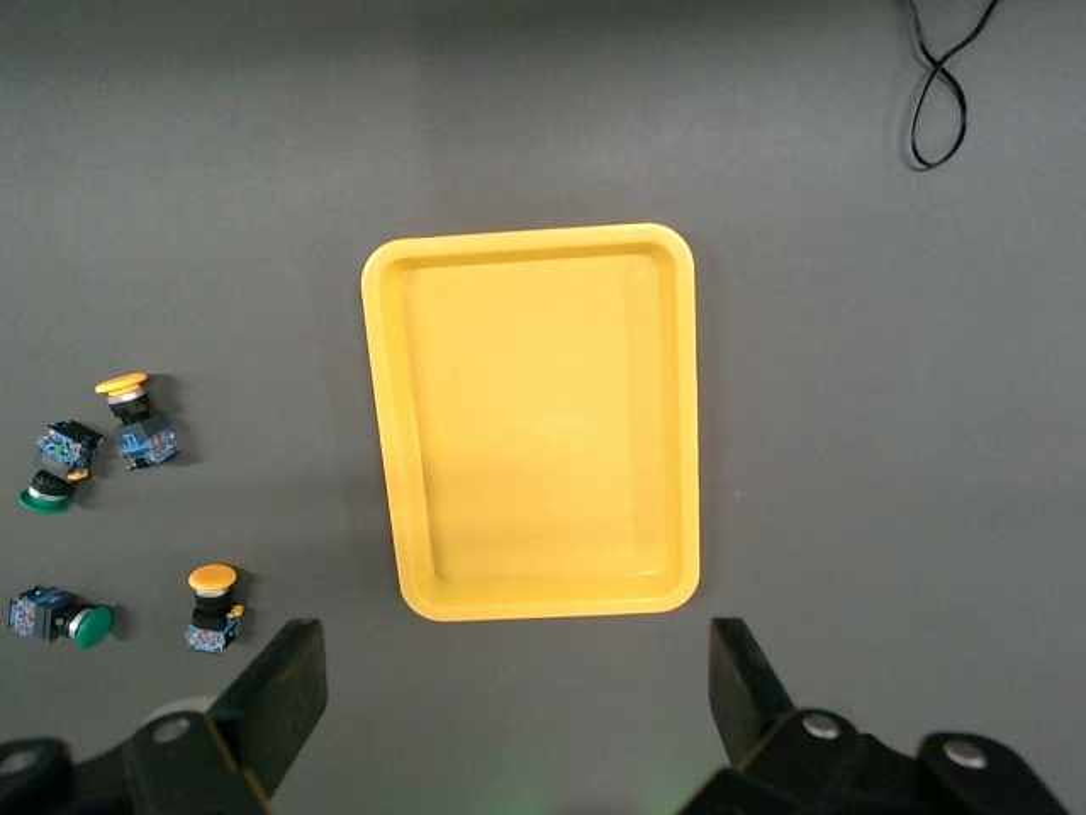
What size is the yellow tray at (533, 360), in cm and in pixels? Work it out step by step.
Actual size ~ 33.3 cm
Edge pixels: (525, 232), (545, 615)
Size in pixels = sqrt((545 - 525)**2 + (615 - 232)**2) = 384 px
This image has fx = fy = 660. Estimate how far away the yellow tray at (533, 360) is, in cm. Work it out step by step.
Depth = focal length * actual size / size in pixels = 660 * 33.3 / 384 = 57.2 cm
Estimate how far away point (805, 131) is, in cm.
51.7
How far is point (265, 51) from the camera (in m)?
0.520
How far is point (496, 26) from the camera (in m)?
0.510
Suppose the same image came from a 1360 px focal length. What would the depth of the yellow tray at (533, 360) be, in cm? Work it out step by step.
Depth = focal length * actual size / size in pixels = 1360 * 33.3 / 384 = 117.9 cm
